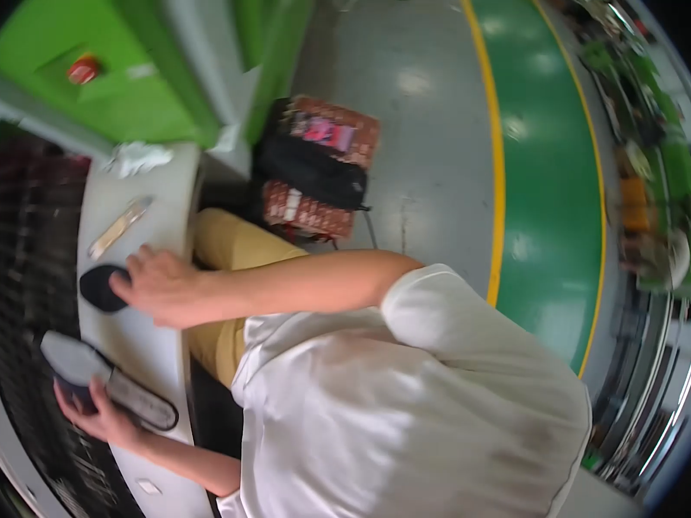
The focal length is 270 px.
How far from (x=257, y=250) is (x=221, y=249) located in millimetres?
80

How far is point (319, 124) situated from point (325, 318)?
0.440 meters

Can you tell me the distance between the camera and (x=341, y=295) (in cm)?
31.0

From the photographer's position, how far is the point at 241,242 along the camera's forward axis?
0.524 m

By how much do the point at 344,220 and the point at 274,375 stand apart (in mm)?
397

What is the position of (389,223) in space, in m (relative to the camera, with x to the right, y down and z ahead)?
(0.203, -0.164, 1.202)

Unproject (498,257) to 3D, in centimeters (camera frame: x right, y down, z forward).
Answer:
(84.3, -0.8, 128.3)

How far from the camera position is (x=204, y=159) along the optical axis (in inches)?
14.87

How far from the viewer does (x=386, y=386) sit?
0.208 metres

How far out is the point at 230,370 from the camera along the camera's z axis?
0.472m

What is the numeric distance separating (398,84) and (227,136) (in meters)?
1.151

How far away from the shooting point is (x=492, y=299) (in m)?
1.258

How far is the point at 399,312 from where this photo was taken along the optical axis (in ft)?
0.901

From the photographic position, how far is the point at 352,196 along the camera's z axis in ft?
1.988

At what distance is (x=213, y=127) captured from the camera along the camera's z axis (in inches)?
13.62

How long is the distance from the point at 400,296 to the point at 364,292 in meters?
0.051

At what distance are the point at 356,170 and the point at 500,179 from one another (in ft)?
3.686

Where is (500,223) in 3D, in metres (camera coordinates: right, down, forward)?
(0.868, -0.199, 1.292)
